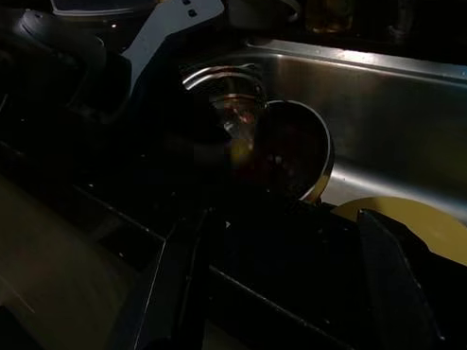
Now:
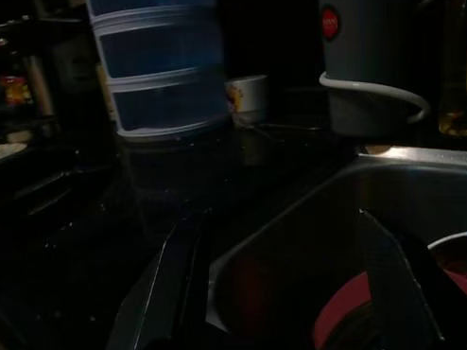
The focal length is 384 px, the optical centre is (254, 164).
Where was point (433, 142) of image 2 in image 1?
[300, 37]
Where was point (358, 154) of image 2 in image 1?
[247, 45]
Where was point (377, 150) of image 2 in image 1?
[260, 42]
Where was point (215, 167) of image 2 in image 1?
[123, 41]
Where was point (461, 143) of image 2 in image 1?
[319, 39]
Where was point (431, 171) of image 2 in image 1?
[291, 59]
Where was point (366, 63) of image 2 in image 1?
out of view
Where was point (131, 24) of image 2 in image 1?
out of view
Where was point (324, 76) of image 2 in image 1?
out of view
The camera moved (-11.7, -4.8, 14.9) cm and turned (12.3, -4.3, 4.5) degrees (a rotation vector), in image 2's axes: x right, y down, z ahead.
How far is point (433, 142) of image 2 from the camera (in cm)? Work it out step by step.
In image 1: (300, 37)
Lens distortion: small
Corrected for the turn = (300, 37) rotated by (-12.3, 4.3, -4.5) degrees = (320, 119)
Disparity in x = 320 - 433 = -113 px
Pixels from centre = 320 - 254 = 66 px
Depth = (focal length × move right - pixels from centre × move ahead) / disparity = (384 × (-11.7) - 66 × 14.9) / (-113) = (-4492.8 - 983.4) / (-113) = -5476.2 / (-113) = 48.5 cm
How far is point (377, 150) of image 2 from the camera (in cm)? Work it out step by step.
In image 1: (260, 42)
Lens distortion: small
Corrected for the turn = (260, 42) rotated by (-12.3, 4.3, -4.5) degrees = (282, 127)
Disparity in x = 282 - 377 = -95 px
Pixels from centre = 282 - 254 = 28 px
Depth = (focal length × move right - pixels from centre × move ahead) / disparity = (384 × (-11.7) - 28 × 14.9) / (-95) = (-4492.8 - 417.2) / (-95) = -4910 / (-95) = 51.7 cm
